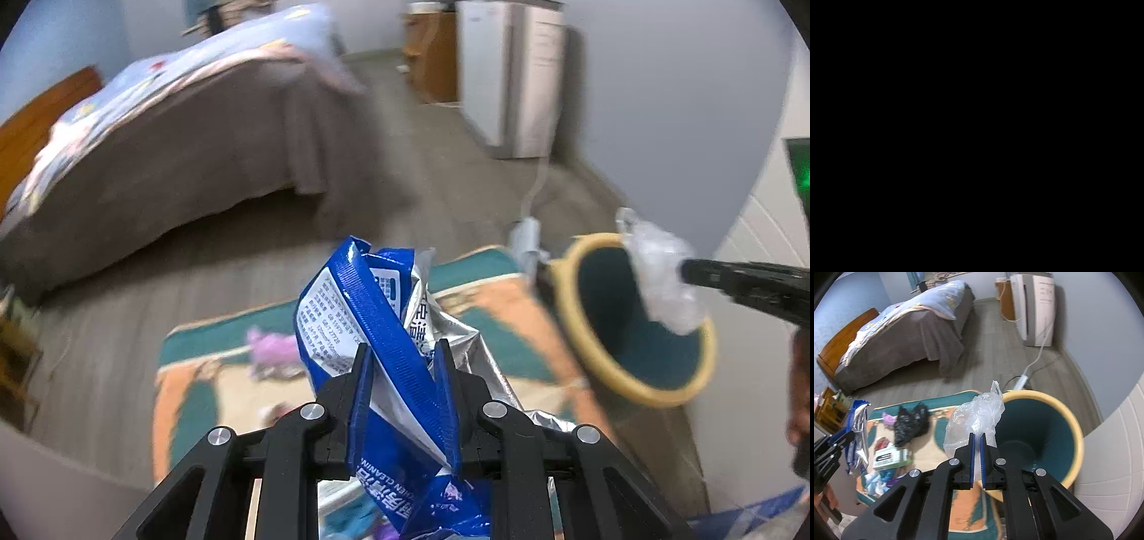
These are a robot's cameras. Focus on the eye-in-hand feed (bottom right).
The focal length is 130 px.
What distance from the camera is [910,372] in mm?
969

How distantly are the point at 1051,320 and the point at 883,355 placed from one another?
124.7 cm

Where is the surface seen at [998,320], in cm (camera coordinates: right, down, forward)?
(24.7, -102.4, 123.5)

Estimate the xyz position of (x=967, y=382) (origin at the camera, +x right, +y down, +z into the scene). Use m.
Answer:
(-0.058, -0.143, 0.737)

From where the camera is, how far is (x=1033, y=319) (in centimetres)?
64.3

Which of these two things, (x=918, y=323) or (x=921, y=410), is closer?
(x=921, y=410)

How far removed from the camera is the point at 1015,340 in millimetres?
901

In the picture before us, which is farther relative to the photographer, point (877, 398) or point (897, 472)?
point (877, 398)

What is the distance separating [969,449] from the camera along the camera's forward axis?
9.5 centimetres

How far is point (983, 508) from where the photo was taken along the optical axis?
8.26 inches

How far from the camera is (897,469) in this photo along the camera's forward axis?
0.917 feet

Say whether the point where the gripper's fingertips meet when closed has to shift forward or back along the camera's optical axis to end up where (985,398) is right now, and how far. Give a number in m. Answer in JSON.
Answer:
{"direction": "forward", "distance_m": 0.022}

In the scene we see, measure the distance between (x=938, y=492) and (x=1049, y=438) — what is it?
381 mm

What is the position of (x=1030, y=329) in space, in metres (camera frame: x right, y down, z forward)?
(0.371, -0.544, 0.708)

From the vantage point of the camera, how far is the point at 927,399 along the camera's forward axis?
0.390 meters

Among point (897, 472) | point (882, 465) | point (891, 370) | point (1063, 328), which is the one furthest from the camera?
point (891, 370)

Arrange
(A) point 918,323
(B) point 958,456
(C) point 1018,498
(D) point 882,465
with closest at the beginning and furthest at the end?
1. (C) point 1018,498
2. (B) point 958,456
3. (D) point 882,465
4. (A) point 918,323

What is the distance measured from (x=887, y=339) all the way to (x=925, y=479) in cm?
95.7

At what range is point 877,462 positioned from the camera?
0.255 m

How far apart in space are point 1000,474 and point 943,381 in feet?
2.577

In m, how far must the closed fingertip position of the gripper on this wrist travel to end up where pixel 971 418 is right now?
0.026

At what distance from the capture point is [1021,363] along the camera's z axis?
2.424 ft

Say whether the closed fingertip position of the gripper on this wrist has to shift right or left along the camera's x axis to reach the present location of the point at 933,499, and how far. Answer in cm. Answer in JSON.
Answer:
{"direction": "left", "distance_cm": 2.2}

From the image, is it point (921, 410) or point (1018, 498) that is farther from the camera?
point (921, 410)

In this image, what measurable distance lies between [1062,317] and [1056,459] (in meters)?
0.865

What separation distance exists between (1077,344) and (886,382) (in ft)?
5.154

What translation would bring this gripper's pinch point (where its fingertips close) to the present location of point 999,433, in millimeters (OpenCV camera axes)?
(71, 49, 269)
